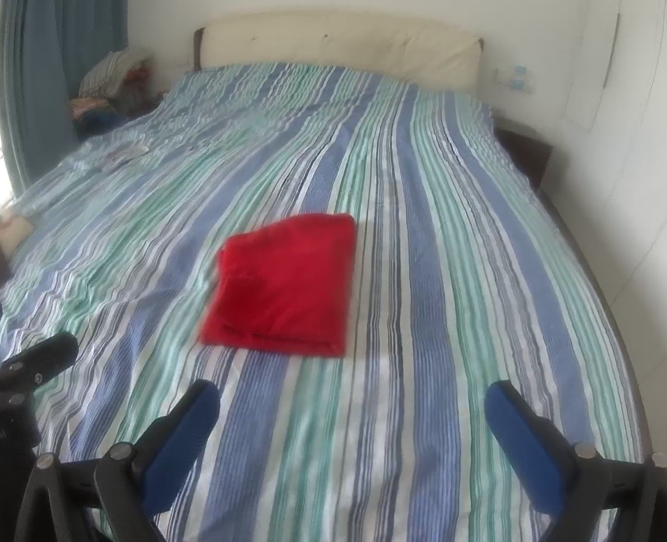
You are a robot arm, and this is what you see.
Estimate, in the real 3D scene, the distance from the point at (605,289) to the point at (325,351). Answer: 137.5 centimeters
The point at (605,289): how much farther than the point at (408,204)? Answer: 38.9 centimeters
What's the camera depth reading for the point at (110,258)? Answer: 48.9 centimeters
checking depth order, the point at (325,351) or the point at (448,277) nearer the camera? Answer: The point at (325,351)
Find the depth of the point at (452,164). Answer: 81.1 centimeters
